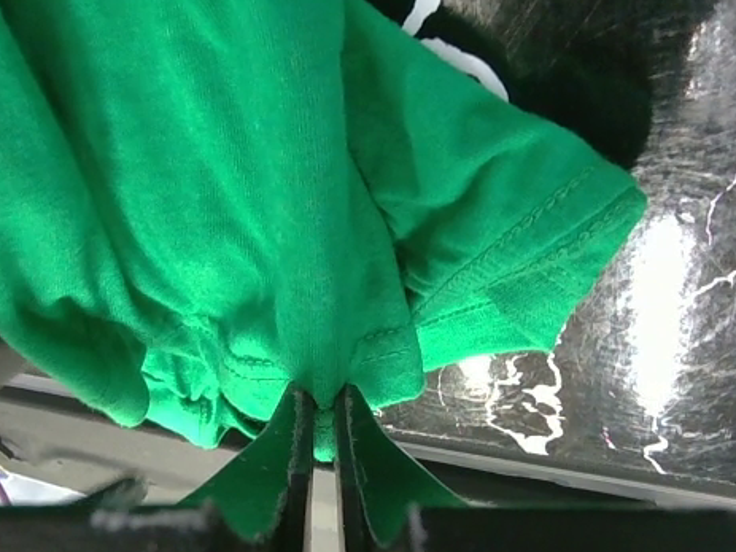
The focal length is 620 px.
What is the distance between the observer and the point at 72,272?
132 millimetres

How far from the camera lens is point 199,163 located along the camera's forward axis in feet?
0.428

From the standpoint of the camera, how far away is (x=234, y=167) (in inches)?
5.02

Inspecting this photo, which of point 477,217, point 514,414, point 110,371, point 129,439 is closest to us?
point 477,217

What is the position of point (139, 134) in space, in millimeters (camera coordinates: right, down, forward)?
(-47, -29, 127)

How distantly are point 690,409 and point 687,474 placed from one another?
0.112 ft

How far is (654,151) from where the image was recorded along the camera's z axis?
121 mm

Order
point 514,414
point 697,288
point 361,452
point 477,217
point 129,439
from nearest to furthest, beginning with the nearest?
1. point 361,452
2. point 477,217
3. point 697,288
4. point 514,414
5. point 129,439

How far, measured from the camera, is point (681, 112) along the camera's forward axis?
4.51 inches

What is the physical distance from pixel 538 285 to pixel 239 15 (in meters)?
0.079

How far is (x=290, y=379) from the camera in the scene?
0.443ft

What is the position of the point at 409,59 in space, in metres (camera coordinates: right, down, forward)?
(0.007, -0.038, 0.113)

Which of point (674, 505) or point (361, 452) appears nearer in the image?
point (361, 452)

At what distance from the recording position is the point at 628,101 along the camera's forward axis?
0.116m

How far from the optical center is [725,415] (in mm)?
166

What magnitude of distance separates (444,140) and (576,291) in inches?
1.80

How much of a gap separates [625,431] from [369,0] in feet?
0.458

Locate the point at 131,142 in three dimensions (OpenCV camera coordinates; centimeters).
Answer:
(-4.9, -2.8, 12.8)

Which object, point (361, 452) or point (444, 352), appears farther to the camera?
point (444, 352)

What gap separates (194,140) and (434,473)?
0.172 meters

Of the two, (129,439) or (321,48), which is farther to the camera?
(129,439)

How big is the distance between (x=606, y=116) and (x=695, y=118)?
15mm

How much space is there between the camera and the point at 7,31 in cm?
10.2
